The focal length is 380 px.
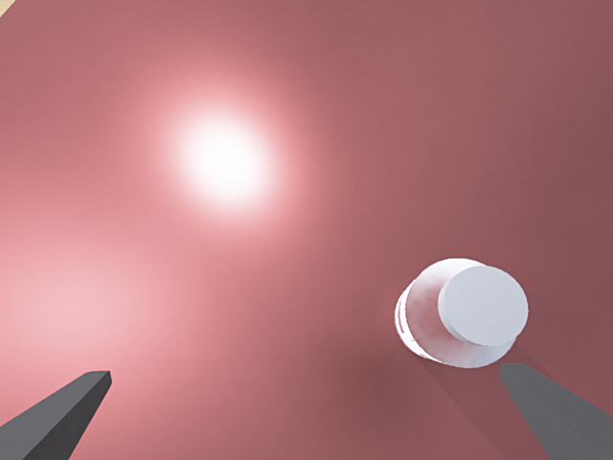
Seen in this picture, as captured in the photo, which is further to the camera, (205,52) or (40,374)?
(205,52)

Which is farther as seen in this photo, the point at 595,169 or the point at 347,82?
the point at 347,82

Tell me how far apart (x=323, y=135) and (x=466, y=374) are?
0.20 metres

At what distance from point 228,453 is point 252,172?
0.20 meters

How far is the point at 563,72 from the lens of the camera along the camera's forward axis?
29.1 centimetres

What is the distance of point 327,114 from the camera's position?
1.018 feet

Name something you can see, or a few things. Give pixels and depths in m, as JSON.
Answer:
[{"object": "bottle", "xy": [462, 312], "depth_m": 0.145}]

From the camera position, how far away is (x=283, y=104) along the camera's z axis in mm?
319

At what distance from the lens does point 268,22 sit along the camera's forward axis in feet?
1.13

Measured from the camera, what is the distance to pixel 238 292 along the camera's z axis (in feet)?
0.92

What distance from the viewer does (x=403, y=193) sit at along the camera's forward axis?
11.14 inches

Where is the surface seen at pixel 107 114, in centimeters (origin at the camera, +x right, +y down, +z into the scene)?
(-17.9, -10.4, 34.2)

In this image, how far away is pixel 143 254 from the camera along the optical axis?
300mm

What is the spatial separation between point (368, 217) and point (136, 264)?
18.3 centimetres

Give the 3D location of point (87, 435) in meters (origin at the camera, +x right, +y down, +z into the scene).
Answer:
(-0.154, 0.144, 0.268)

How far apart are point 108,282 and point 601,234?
1.171 ft

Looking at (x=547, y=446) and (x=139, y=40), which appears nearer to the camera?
(x=547, y=446)

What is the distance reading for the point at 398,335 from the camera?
0.26 m
